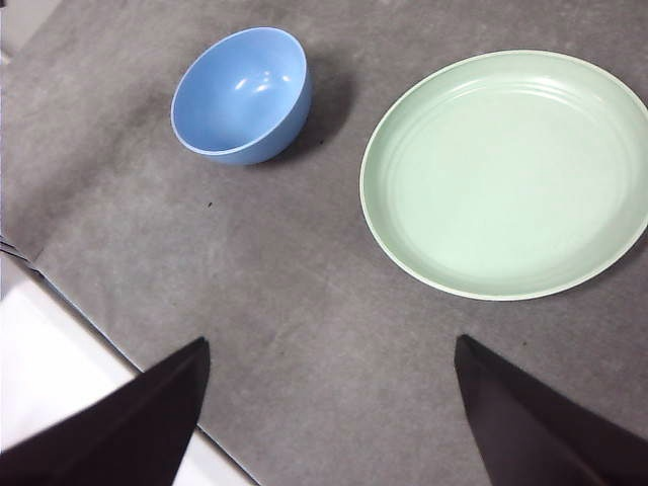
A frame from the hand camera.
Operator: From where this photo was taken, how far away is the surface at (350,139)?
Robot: Approx. 40.8 cm.
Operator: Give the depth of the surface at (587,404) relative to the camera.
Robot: Approx. 27.3 cm.
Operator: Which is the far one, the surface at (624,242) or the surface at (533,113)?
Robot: The surface at (533,113).
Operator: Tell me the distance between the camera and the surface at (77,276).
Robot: Approx. 45.9 cm.
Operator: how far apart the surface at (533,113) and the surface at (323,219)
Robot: Approx. 18.3 cm.
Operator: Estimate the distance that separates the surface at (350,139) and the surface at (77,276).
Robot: Approx. 30.4 cm.
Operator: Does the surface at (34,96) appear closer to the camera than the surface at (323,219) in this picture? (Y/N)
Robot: N.
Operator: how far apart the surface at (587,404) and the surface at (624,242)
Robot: Approx. 10.1 cm.
